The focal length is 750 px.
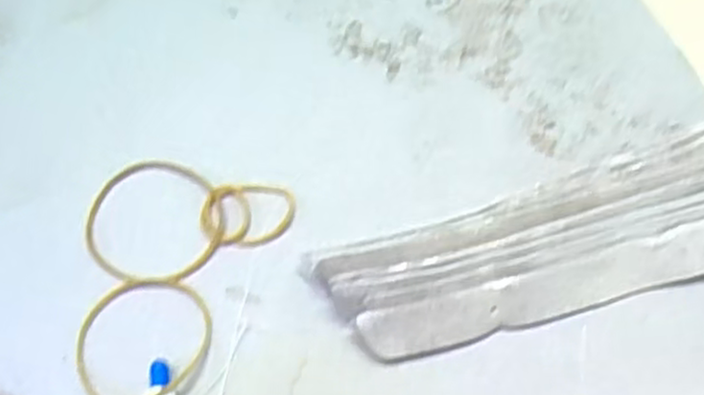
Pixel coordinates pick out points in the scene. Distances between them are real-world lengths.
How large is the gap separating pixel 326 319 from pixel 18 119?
0.135 meters

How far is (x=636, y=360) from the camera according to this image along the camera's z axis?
0.260 metres

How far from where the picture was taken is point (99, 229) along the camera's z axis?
267 millimetres

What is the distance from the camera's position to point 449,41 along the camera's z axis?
0.293 metres

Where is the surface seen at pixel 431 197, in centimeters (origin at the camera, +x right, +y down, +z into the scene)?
(2.9, 0.0, 27.5)

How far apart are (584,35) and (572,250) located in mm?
90

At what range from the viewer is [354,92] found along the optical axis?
285 millimetres

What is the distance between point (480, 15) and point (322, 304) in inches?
5.11

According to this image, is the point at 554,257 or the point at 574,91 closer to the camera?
the point at 554,257

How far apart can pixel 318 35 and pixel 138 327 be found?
0.128m

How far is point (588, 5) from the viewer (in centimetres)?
29.8

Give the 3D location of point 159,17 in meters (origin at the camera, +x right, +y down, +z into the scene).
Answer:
(-0.075, -0.070, 0.291)

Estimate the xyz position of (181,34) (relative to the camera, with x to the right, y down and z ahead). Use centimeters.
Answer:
(-6.6, -6.3, 29.0)

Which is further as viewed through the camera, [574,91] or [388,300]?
[574,91]

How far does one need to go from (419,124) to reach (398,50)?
0.104ft

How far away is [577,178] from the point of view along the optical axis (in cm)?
27.1

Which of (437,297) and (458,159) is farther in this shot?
(458,159)

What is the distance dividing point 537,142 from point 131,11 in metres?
0.164

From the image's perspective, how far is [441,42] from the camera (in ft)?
0.960

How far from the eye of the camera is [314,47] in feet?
0.951

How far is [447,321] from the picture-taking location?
253mm
